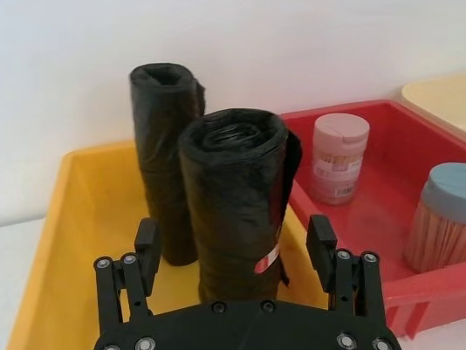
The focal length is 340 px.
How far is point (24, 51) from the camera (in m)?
0.27
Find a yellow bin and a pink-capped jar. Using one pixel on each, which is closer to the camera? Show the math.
Yellow bin: at (98, 208), depth ≈ 37.2 cm
Pink-capped jar: at (340, 138), depth ≈ 32.3 cm
Depths: 32.3 < 37.2
Closer: pink-capped jar
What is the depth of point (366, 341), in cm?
10.4
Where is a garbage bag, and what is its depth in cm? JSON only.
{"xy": [167, 94], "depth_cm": 21.4}
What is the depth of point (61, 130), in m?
0.33
